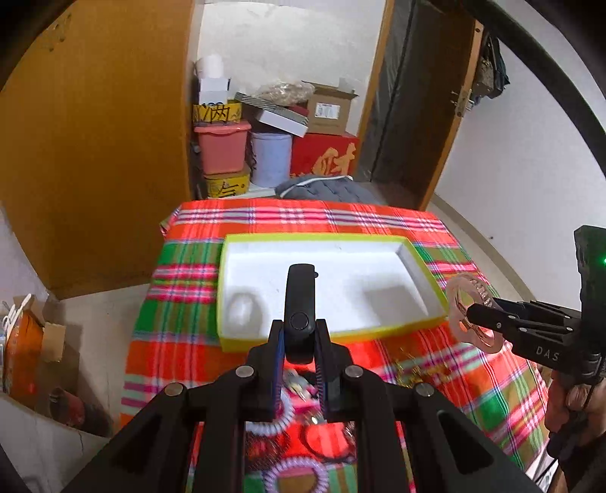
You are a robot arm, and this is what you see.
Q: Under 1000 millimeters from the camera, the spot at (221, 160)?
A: yep
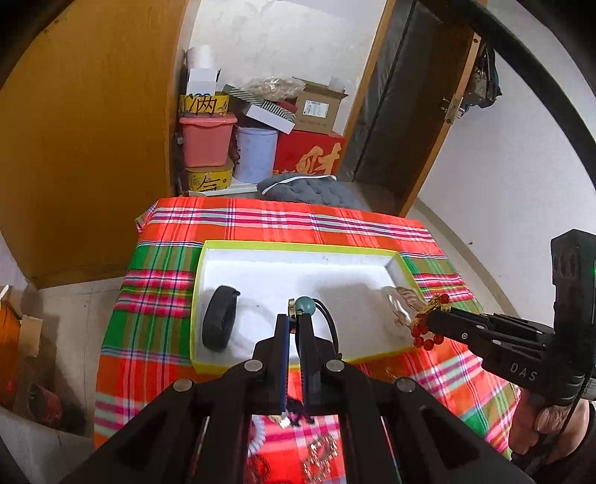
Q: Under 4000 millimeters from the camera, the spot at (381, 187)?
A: yep
